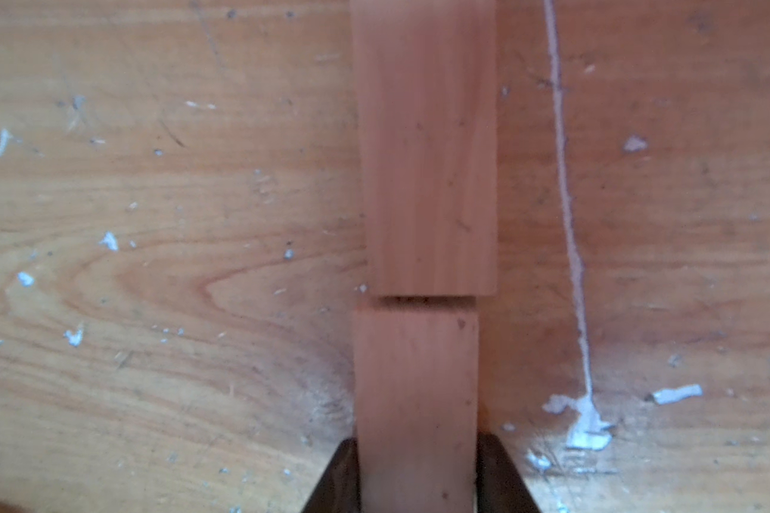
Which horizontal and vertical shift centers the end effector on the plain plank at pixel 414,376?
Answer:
0.002 metres to the left and 0.027 metres up
